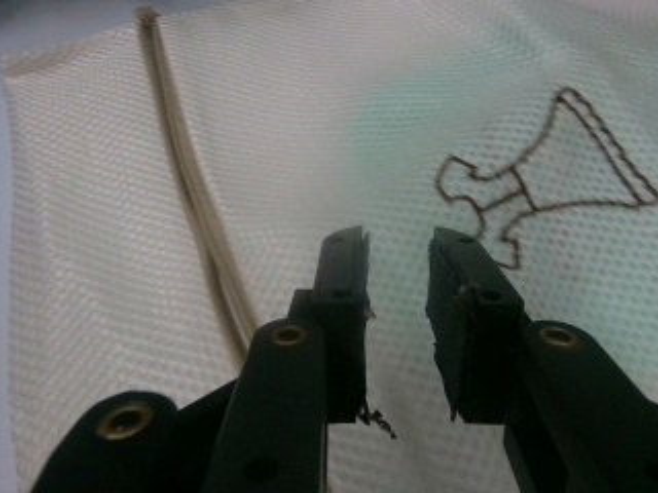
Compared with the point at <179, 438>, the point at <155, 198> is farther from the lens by 12.0 cm.
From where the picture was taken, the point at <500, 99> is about 17.8 cm away.
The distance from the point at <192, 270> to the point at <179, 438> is 10.7 cm.
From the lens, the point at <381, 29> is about 22.9 cm away.
